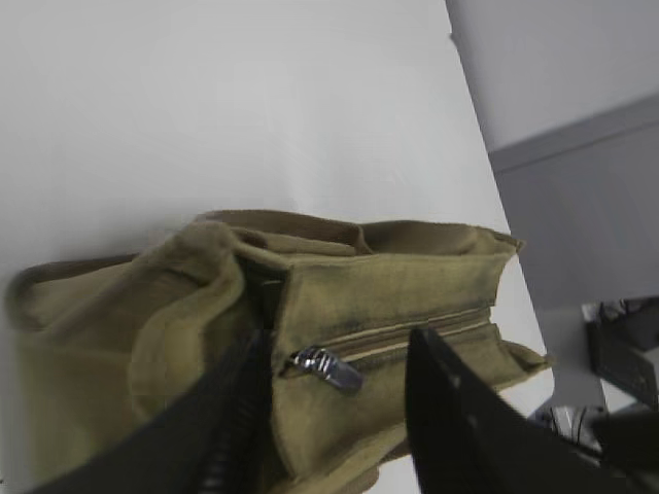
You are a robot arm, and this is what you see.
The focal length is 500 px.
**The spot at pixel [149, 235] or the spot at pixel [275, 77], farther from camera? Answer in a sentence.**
Given the spot at pixel [149, 235] and the spot at pixel [275, 77], the farther one from the lens is the spot at pixel [275, 77].

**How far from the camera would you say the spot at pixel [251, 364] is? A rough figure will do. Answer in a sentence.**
The distance between the lens and the spot at pixel [251, 364] is 10cm.

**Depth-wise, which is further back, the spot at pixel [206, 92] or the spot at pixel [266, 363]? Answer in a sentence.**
Depth comparison of the spot at pixel [206, 92] and the spot at pixel [266, 363]: the farther is the spot at pixel [206, 92].

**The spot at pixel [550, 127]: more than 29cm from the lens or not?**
yes

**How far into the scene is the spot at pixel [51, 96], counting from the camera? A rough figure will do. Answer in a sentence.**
By my estimate, the spot at pixel [51, 96] is 22cm from the camera.

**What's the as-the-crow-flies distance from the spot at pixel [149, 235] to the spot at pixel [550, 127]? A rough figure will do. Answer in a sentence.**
The actual distance between the spot at pixel [149, 235] and the spot at pixel [550, 127] is close to 57cm.

